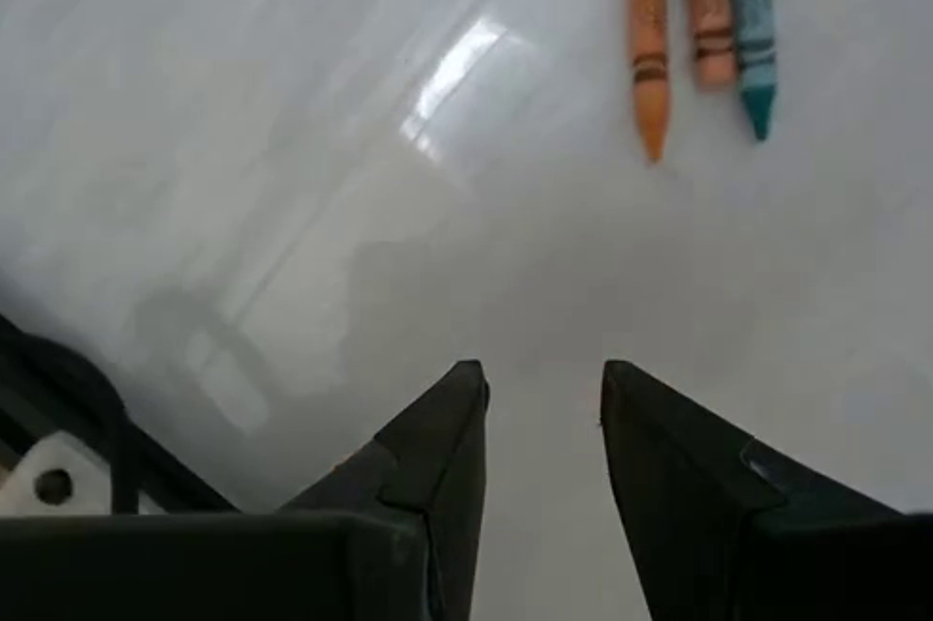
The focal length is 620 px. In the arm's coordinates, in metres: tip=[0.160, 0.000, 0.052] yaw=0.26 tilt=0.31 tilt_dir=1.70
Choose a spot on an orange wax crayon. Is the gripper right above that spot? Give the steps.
Orange wax crayon: pixel (715, 63)
Where the gripper would land: (518, 348)
Offset right in the image ≈ 0.045 m
Offset up in the image ≈ 0.069 m
Image right, in the arm's axes = (cos(yaw), sin(yaw)) = (cos(0.26), sin(0.26)) = (0.966, 0.257)
Image up, in the arm's axes = (-sin(yaw), cos(yaw)) = (-0.257, 0.966)
Move = offset right · image right + offset up · image up = 0.045 · (0.966, 0.257) + 0.069 · (-0.257, 0.966) = (0.026, 0.078) m
Goal = tip + move = (0.160, 0.000) + (0.026, 0.078) = (0.186, 0.078) m
Length of the move = √(0.026² + 0.078²) = 0.082 m
Lined up (within 0.02 m)? 0.082 ≥ 0.02, so no
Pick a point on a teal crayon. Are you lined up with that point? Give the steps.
Teal crayon: pixel (753, 33)
Where the gripper would land: (518, 348)
Offset right in the image ≈ 0.053 m
Offset up in the image ≈ 0.075 m
Image right, in the arm's axes = (cos(yaw), sin(yaw)) = (cos(0.26), sin(0.26)) = (0.966, 0.257)
Image up, in the arm's axes = (-sin(yaw), cos(yaw)) = (-0.257, 0.966)
Move = offset right · image right + offset up · image up = 0.053 · (0.966, 0.257) + 0.075 · (-0.257, 0.966) = (0.032, 0.086) m
Goal = tip + move = (0.160, 0.000) + (0.032, 0.086) = (0.192, 0.086) m
Length of the move = √(0.032² + 0.086²) = 0.092 m
Lined up (within 0.02 m)? 0.092 ≥ 0.02, so no
